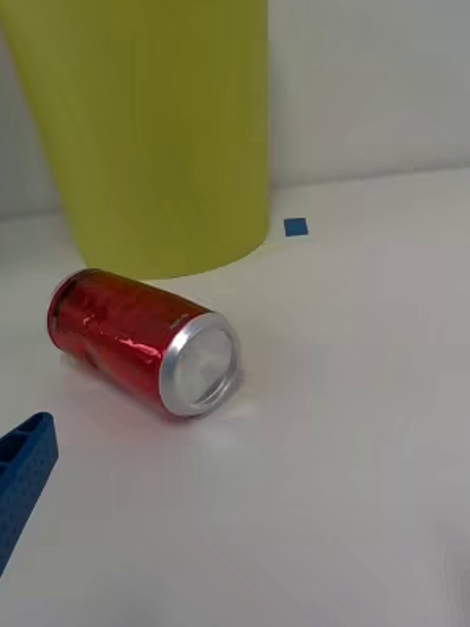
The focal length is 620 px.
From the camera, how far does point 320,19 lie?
0.53m

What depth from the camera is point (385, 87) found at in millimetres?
562

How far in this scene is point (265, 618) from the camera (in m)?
0.22

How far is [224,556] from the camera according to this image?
24.5cm

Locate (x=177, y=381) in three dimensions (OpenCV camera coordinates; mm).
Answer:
(-26, 31, 298)

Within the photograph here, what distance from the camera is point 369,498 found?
0.847 feet

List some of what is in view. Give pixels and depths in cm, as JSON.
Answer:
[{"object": "light green bin", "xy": [142, 101], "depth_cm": 38.6}, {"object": "red can", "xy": [147, 341], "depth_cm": 30.1}]

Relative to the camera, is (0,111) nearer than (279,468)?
No

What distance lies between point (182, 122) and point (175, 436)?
0.20 meters

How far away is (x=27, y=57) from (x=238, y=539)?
319 mm

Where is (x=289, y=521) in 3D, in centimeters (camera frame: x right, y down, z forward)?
(2.2, 8.2, 25.4)

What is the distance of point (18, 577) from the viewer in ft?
0.82

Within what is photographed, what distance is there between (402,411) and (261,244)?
22.5cm

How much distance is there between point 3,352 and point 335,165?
1.179 feet

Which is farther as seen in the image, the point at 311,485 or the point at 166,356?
the point at 166,356

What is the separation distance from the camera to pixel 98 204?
0.44 m

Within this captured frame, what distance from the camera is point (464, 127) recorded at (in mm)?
585

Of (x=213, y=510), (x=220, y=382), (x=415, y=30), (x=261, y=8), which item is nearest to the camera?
(x=213, y=510)
